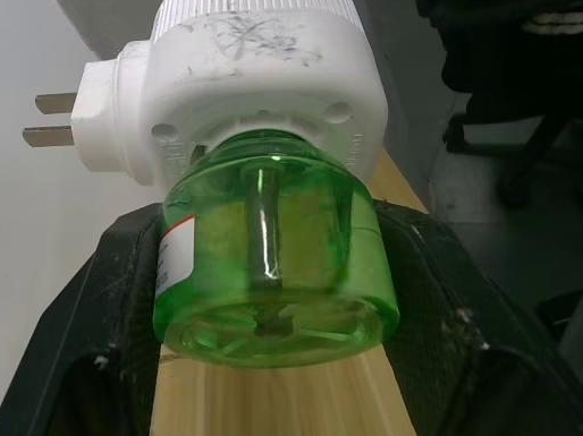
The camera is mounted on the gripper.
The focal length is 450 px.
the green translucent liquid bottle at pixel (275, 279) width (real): 3.6 centimetres
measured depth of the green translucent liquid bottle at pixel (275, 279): 6.1 centimetres
